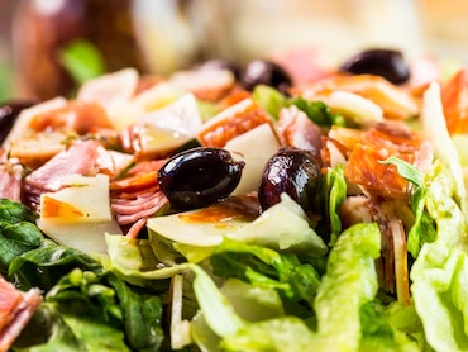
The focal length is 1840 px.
Camera distance of the green herb piece at [82, 61]? Use a full sentence.
=> The green herb piece at [82, 61] lies at roughly 677 mm from the camera.
The ham slice at [68, 169] and pixel [80, 0]: which of them is farther from the lens? Use a full sentence.
=> Of the ham slice at [68, 169] and pixel [80, 0], the one with the larger depth is pixel [80, 0].
The diced cheese at [79, 214] closer than pixel [71, 34]? (yes/no)
=> yes
Please verify whether the lens is less than 300 mm from pixel [313, 222]. (yes/no)
=> no
For the black olive at [199, 177] and pixel [294, 60], which is farther from the camera? Use a full sentence.
=> Between the black olive at [199, 177] and pixel [294, 60], the one lying at greater depth is pixel [294, 60].
